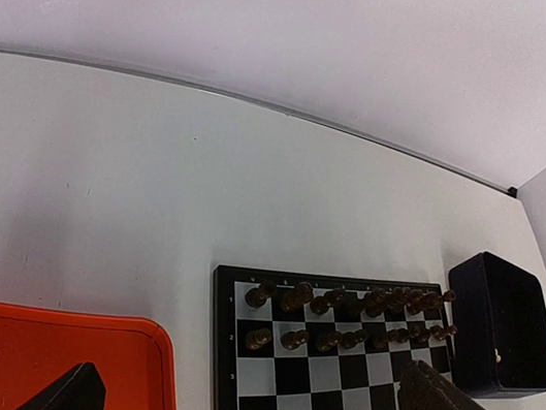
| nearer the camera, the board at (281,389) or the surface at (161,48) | the board at (281,389) |
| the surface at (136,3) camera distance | 34 cm |
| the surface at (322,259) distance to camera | 36 cm |
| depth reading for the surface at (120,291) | 26 cm |
